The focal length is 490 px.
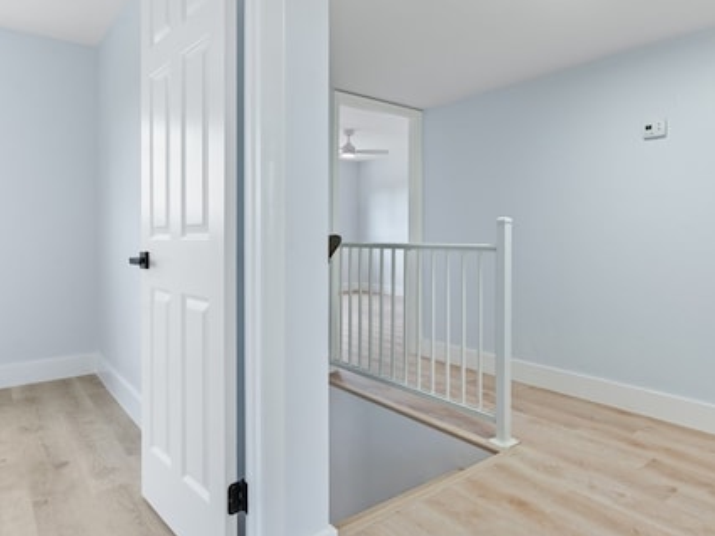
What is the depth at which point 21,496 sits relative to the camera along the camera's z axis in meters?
2.10

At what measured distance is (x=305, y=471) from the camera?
1.43m

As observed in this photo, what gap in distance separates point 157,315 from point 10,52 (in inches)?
106

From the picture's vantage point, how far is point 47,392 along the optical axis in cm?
343

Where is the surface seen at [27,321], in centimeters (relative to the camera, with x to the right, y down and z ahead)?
(-215, 35, 362)

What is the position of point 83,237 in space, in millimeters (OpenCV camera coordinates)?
(-1891, -223, 3753)

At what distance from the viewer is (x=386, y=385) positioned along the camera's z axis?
327 cm

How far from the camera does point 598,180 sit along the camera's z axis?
2.84 metres

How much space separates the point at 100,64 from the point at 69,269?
1.44m

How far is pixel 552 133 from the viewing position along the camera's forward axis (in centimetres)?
310

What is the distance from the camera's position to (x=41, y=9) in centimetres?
308

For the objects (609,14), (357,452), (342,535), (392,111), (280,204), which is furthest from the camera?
(392,111)

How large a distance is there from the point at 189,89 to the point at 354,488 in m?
2.63

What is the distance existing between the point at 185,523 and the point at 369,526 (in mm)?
594

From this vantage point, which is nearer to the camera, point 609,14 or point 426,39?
point 609,14

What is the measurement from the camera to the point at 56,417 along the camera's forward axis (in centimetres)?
296

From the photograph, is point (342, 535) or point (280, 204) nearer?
point (280, 204)

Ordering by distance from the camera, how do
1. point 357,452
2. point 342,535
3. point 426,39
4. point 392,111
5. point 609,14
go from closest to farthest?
point 342,535, point 609,14, point 426,39, point 357,452, point 392,111

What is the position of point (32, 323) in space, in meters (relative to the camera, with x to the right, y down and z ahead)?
(-2.13, 0.36, 3.63)

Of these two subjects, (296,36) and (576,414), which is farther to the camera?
(576,414)

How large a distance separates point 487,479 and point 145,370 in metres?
1.43

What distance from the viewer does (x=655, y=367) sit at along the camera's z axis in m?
2.57

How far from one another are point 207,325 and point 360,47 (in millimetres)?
2042
